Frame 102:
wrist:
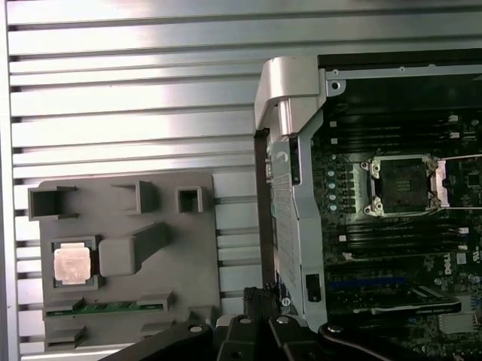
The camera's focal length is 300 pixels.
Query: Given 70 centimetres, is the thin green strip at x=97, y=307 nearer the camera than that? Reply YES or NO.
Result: YES
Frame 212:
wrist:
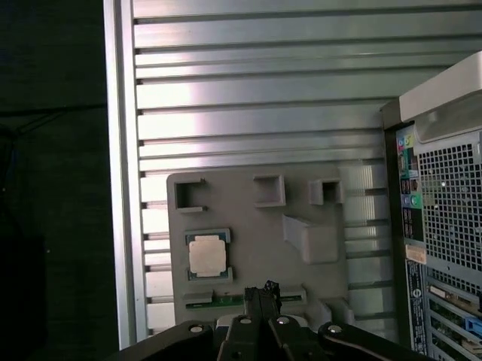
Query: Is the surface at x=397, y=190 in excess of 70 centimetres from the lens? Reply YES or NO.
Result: NO
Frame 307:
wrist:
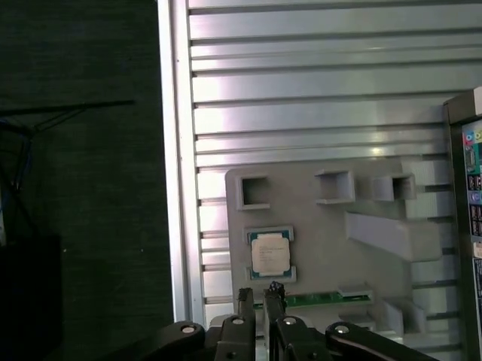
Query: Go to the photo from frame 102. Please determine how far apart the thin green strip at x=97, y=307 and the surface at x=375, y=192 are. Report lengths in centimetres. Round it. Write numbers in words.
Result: Thirty-six centimetres
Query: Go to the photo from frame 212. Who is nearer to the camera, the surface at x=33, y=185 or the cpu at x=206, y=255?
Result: The cpu at x=206, y=255
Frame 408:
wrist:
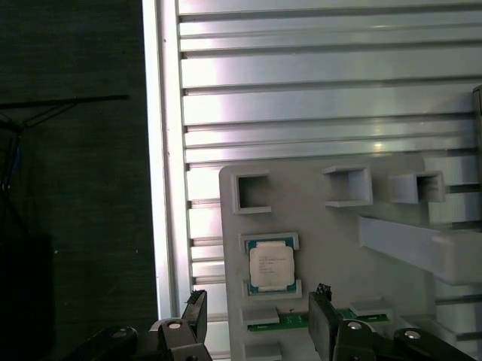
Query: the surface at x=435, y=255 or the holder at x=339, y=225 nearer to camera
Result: The surface at x=435, y=255
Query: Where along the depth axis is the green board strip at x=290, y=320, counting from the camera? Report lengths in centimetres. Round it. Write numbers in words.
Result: Twenty-nine centimetres
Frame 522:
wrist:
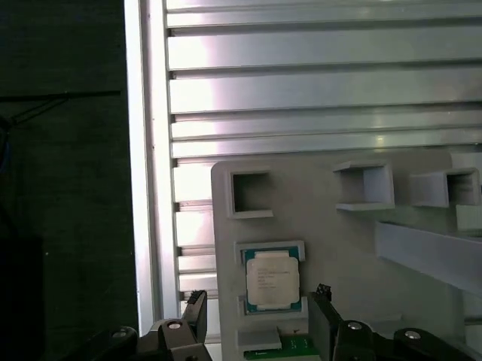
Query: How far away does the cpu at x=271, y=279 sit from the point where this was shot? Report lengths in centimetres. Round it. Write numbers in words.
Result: Twenty-five centimetres
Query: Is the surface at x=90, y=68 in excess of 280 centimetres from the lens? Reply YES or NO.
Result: NO
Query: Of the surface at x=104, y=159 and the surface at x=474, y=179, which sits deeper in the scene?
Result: The surface at x=104, y=159
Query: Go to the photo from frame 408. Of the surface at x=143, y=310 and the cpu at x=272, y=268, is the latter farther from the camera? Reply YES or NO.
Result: NO
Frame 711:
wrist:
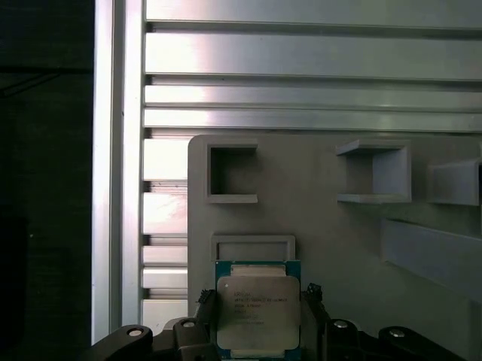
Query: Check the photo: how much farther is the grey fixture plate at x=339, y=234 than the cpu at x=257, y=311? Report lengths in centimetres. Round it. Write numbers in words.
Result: Six centimetres
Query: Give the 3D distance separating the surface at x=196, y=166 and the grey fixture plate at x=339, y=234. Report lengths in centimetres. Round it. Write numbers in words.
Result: Twelve centimetres
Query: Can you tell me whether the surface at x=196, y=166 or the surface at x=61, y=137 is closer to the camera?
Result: The surface at x=196, y=166
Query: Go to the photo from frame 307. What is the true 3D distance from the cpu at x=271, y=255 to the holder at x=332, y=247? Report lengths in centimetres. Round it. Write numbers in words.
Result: Eight centimetres
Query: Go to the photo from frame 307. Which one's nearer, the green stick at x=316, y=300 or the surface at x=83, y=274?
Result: The green stick at x=316, y=300
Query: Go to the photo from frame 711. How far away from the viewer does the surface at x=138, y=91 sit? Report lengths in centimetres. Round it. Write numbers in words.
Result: Twenty-two centimetres
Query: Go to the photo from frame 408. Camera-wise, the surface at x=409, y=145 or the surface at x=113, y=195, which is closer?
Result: The surface at x=409, y=145
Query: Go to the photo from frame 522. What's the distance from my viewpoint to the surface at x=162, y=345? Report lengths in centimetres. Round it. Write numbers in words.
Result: Ten centimetres
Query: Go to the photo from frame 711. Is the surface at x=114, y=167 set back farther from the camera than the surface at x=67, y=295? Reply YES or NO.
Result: NO
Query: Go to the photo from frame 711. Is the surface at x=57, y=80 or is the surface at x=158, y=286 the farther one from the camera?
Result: The surface at x=57, y=80
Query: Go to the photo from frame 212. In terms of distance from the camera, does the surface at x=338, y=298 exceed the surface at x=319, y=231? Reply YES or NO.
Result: YES
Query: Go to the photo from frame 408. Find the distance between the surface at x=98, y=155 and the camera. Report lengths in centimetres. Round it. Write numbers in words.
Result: One hundred sixteen centimetres
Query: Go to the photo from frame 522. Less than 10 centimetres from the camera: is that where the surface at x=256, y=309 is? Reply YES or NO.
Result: NO
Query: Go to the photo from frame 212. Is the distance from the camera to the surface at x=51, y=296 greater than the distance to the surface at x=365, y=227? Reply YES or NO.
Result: YES
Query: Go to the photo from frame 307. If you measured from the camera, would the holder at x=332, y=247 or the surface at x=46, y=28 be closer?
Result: The holder at x=332, y=247
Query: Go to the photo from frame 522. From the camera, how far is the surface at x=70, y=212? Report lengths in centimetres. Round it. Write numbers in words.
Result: One hundred ten centimetres
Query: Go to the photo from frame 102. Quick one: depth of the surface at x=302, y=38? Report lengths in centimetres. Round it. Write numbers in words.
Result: Thirty-nine centimetres
